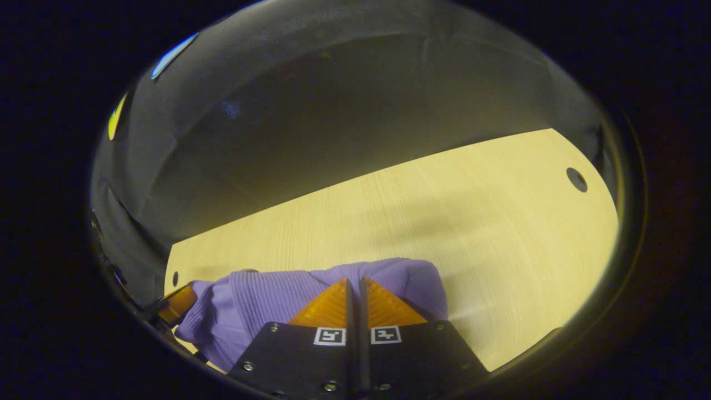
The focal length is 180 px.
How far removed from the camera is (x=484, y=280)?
0.121 m

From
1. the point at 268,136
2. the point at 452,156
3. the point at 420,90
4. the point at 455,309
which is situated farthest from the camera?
the point at 452,156

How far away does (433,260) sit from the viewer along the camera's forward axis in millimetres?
156

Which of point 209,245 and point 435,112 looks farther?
point 209,245

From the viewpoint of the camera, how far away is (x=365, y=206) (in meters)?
0.230

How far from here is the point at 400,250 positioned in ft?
0.572

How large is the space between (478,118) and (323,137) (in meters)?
0.248

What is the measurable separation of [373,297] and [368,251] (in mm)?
75

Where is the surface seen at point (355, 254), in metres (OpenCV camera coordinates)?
(-0.001, 0.062, 0.188)

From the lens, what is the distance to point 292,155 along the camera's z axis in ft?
0.773

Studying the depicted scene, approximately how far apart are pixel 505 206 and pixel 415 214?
11.8 centimetres

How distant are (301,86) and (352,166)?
0.152 m

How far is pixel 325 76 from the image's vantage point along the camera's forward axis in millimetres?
151

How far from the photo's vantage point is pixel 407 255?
16.8 centimetres

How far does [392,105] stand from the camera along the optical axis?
19.1 centimetres

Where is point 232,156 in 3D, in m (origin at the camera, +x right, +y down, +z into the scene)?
(-0.190, -0.083, 0.216)

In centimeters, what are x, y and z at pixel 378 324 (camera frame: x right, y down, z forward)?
(1.3, 7.7, 7.9)

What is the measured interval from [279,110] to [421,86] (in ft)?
0.599

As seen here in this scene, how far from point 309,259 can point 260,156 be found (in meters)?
0.179

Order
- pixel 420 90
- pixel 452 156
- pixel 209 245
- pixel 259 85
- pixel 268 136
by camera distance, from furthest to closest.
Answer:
pixel 209 245
pixel 452 156
pixel 268 136
pixel 420 90
pixel 259 85

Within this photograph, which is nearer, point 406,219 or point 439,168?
point 406,219

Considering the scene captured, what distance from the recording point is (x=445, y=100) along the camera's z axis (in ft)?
0.603

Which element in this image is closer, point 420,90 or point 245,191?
point 420,90
